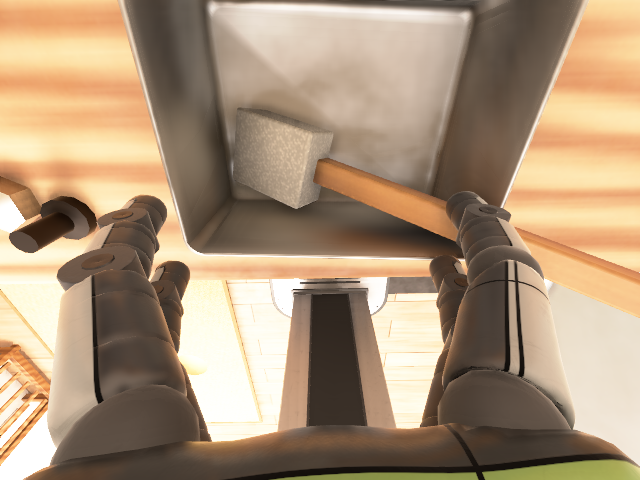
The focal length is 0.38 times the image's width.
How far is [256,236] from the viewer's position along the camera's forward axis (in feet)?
0.573

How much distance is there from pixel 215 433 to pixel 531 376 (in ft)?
8.803

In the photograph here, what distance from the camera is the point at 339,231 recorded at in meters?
0.184

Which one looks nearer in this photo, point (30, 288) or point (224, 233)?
point (224, 233)

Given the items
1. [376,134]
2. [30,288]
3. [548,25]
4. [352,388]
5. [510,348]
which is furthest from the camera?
[30,288]

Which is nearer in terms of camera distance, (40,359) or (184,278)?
(184,278)

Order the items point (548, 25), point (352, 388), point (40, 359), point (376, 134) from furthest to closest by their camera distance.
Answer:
point (40, 359)
point (352, 388)
point (376, 134)
point (548, 25)

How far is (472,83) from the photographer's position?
170 mm

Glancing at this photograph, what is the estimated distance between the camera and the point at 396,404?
1.872 metres

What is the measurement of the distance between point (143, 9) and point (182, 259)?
20.7cm

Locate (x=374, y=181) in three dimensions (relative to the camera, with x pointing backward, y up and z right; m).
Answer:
(-0.157, 0.035, 0.033)

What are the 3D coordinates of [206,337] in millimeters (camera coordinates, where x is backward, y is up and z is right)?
(-1483, -553, -644)

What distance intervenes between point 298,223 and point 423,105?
0.420 feet

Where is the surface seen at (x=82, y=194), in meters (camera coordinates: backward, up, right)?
(-0.232, 0.040, -0.211)

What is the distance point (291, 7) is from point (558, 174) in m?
0.247

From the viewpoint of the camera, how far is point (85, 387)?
41 mm

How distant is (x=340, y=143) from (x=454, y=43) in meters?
0.098

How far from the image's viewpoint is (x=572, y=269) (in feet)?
0.403

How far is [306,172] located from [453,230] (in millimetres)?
92

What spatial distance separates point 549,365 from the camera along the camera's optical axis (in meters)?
0.045

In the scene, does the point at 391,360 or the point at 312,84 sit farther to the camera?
the point at 391,360

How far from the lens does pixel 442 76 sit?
185 mm

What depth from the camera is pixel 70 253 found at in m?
0.263
